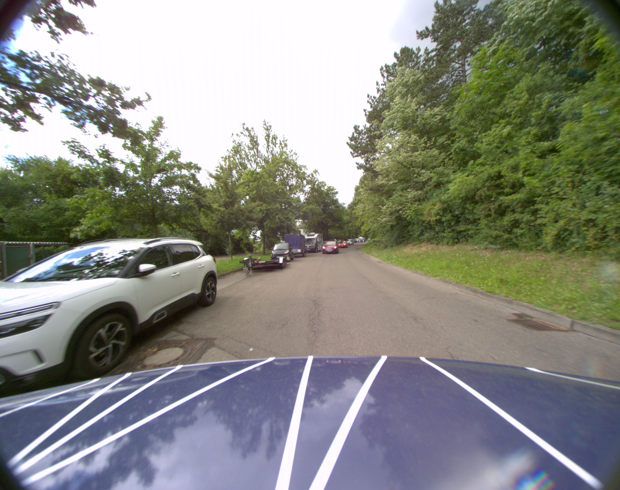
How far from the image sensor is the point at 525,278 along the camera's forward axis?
5399 millimetres

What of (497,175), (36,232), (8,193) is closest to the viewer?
(497,175)

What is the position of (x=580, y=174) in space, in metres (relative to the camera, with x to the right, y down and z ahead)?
(6.06, -1.64, 4.90)

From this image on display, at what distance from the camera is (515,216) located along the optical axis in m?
7.43

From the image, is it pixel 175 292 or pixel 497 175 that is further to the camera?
pixel 497 175

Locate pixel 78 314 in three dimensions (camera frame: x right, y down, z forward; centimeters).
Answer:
(-257, 73, 240)

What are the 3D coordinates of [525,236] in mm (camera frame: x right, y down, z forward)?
(7164, -357, 7274)

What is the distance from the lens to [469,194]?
10063mm

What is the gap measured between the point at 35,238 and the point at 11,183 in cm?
381

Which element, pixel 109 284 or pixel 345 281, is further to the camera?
pixel 345 281

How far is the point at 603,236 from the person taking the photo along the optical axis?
533 centimetres

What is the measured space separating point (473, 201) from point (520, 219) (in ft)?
10.1

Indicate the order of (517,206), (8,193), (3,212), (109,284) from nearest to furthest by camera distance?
(109,284) → (517,206) → (3,212) → (8,193)

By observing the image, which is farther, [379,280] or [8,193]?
[8,193]

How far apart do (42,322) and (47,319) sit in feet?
0.22

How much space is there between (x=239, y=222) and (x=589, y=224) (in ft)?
51.5

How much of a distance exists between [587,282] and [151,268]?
8370 millimetres

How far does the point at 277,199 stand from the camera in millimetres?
26297

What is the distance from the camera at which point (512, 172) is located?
7.39 meters

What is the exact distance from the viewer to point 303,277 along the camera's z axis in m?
10.3

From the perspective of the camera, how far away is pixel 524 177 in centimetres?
651

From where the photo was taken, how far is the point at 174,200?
30.3ft

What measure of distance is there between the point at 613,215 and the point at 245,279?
1102cm
